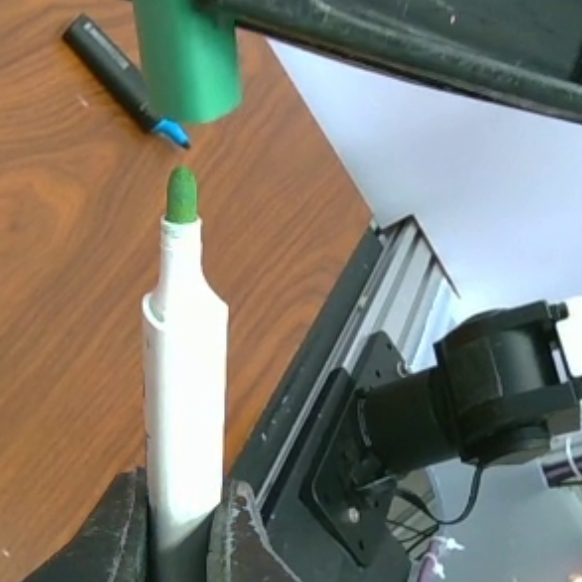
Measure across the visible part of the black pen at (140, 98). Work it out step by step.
Actual size ≈ 9.7 cm
Edges: (72, 23), (186, 148)
Size in pixels = sqrt((186 - 72)^2 + (148 - 23)^2) = 169 px
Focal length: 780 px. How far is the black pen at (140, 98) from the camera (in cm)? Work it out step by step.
Depth = focal length * actual size / size in pixels = 780 * 9.7 / 169 = 44.8 cm
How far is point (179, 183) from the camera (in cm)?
10.2
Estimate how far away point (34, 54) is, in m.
0.420
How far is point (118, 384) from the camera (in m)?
0.383
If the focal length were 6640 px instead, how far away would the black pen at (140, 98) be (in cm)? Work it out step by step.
Depth = focal length * actual size / size in pixels = 6640 * 9.7 / 169 = 381.1 cm
